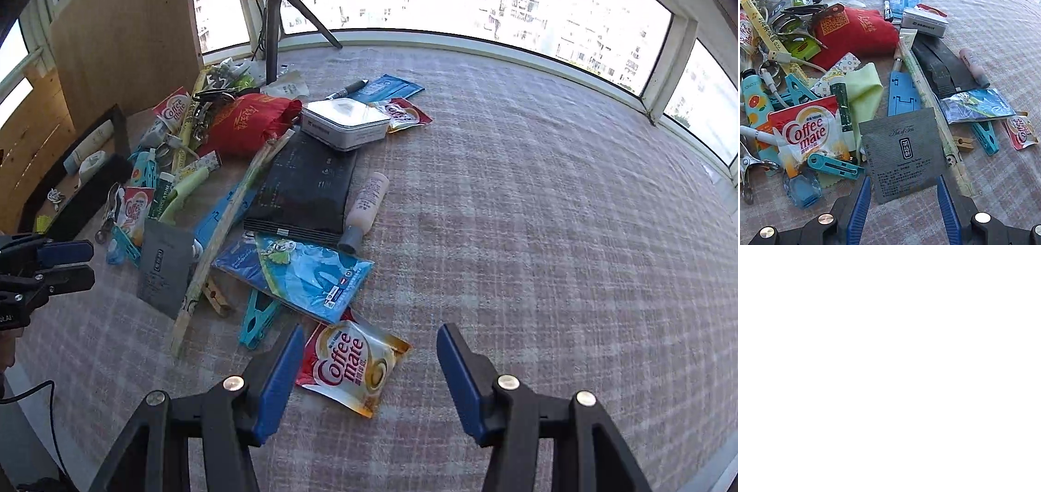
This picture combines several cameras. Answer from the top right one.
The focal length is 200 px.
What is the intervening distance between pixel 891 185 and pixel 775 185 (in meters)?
0.111

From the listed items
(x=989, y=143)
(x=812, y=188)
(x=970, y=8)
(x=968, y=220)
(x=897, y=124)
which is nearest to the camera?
(x=968, y=220)

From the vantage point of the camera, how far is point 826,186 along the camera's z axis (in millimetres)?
172

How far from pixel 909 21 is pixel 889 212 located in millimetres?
244

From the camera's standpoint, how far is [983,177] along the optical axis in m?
0.202

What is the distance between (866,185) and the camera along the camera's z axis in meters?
0.109

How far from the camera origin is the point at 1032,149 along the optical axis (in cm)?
23.2

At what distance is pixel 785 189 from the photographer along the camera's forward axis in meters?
0.153

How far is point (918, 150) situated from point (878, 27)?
6.28 inches

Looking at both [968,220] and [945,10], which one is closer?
[968,220]

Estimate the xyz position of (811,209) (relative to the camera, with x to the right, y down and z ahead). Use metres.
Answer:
(-0.071, 0.076, 0.161)

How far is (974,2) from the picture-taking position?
440 millimetres

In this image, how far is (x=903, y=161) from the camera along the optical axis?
17.9 cm

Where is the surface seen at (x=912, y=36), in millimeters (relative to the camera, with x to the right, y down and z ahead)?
(27, -114, 252)

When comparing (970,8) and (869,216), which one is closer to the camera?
(869,216)

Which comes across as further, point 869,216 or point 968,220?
point 869,216

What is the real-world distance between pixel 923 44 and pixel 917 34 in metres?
0.022

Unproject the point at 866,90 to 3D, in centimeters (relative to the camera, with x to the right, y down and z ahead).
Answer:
(-2.3, -3.0, 18.9)

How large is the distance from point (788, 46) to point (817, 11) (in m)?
0.060

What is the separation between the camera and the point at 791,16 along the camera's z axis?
0.226 meters

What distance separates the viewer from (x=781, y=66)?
0.209 metres

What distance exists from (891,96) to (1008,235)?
188 millimetres

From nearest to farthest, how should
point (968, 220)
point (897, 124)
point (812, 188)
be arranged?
1. point (968, 220)
2. point (812, 188)
3. point (897, 124)
